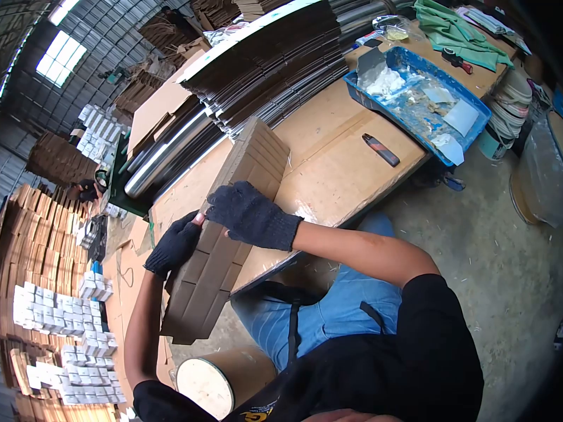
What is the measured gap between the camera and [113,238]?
2.447 m

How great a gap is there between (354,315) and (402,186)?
3.156 feet

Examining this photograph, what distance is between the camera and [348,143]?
49.4 cm

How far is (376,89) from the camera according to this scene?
1.647 feet

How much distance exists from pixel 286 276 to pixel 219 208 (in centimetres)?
98.3

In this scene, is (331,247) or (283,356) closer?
(331,247)

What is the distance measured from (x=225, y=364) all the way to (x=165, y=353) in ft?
3.470

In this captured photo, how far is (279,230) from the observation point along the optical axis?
14.07 inches

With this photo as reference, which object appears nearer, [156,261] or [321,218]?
[156,261]

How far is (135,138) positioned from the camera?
66.3 cm

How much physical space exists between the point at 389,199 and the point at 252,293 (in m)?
0.973

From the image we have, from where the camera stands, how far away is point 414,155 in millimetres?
418

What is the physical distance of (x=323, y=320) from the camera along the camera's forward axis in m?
0.540

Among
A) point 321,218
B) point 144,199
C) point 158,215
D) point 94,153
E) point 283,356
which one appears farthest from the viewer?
point 94,153

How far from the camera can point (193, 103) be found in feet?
1.980

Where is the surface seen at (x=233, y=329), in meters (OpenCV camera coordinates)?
(-0.302, 0.795, 1.266)

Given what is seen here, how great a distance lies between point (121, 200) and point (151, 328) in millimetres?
607

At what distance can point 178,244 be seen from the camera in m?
0.358

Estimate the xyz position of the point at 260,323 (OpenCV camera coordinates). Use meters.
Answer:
(-0.058, 0.356, 0.619)

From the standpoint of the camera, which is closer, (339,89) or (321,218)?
(321,218)

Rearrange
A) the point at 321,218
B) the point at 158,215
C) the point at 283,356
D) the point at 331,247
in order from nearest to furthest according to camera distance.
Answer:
the point at 331,247 < the point at 321,218 < the point at 283,356 < the point at 158,215

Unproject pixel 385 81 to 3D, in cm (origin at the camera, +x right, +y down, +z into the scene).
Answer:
(31.2, -36.9, 48.9)

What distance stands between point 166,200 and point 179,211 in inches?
4.63
